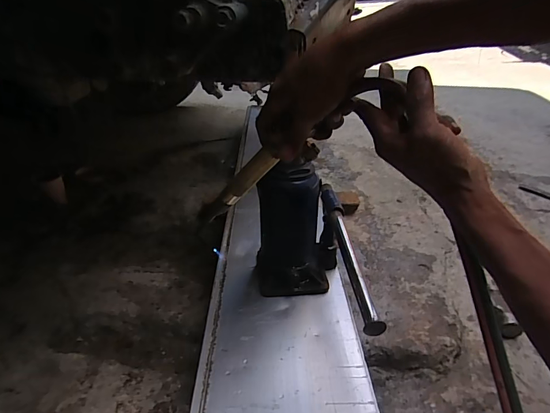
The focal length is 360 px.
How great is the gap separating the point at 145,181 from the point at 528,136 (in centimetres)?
149.0

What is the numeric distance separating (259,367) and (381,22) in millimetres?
414

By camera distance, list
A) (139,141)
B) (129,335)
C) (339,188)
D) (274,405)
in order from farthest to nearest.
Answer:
1. (139,141)
2. (339,188)
3. (129,335)
4. (274,405)

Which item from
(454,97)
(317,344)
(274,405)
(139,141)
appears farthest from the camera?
(454,97)

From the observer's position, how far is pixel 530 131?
4.934ft

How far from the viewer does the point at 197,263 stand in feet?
2.64

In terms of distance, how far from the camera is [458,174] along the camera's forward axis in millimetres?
314

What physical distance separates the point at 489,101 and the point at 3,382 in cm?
205.7

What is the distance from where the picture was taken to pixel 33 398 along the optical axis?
58.5 cm

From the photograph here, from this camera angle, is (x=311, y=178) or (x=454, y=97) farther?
(x=454, y=97)

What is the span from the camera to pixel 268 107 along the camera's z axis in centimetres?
40.4

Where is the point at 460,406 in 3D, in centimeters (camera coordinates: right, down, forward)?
(28.3, 30.4, 55.0)

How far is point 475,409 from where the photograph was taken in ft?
1.78

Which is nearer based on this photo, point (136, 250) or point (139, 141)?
point (136, 250)

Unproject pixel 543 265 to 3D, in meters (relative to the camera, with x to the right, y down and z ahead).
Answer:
(0.220, 0.048, 0.296)

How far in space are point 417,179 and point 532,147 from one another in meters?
1.35

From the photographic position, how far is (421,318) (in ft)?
2.12

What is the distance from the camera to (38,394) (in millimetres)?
592

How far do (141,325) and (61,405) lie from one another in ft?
0.55

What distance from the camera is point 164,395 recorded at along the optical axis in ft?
1.91

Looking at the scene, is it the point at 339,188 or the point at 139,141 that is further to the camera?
the point at 139,141

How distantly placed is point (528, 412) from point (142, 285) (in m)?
0.70

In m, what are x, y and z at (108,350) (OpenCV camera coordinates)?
(-0.301, 0.260, 0.654)
